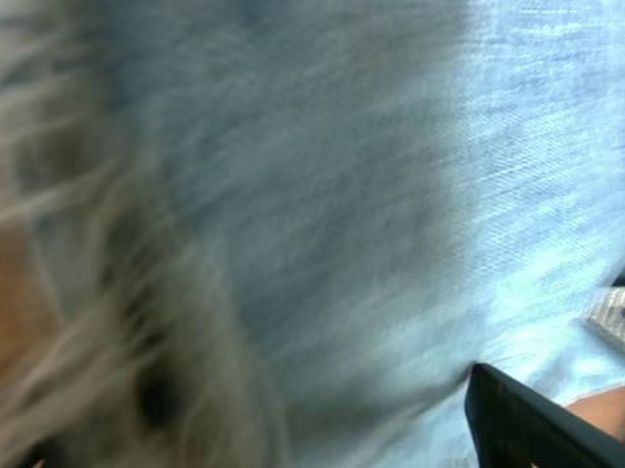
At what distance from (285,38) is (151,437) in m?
0.11

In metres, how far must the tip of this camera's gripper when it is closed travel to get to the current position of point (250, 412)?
0.04

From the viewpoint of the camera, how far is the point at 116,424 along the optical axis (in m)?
0.10

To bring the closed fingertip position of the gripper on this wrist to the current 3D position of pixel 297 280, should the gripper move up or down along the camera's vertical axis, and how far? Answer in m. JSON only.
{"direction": "up", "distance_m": 0.021}

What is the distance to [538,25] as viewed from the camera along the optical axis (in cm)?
14.1

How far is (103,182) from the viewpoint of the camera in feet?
0.27

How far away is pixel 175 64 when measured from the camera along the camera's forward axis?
0.08m

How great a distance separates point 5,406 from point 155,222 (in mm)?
49

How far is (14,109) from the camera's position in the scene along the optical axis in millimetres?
70

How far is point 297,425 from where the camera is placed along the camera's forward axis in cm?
14.3

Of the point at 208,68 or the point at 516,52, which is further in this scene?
the point at 516,52

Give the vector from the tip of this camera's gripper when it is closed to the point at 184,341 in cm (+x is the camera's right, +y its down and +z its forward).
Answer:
(-2.6, -0.7, 1.1)

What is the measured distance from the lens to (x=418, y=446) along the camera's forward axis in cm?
18.7

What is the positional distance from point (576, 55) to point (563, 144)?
3.3 cm

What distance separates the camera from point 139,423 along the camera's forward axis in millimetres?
106

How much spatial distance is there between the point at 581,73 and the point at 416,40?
0.09m

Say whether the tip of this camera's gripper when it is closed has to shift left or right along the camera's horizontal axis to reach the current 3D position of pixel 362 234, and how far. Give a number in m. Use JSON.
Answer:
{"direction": "right", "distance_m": 0.022}

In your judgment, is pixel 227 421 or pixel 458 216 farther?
pixel 458 216

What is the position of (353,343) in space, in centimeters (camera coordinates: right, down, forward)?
(1.4, 3.7, 14.4)

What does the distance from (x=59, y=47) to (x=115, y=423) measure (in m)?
0.09

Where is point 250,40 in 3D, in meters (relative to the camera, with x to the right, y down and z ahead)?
(-0.014, -0.042, 0.091)

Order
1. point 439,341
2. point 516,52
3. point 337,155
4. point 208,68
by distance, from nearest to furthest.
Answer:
1. point 208,68
2. point 337,155
3. point 516,52
4. point 439,341

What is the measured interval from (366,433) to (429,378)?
0.03m

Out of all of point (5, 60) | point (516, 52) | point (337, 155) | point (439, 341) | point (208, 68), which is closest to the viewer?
point (5, 60)

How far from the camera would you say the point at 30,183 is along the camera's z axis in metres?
0.07

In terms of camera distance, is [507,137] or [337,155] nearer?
[337,155]

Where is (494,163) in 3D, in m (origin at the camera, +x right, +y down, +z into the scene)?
(0.064, -0.025, 0.153)
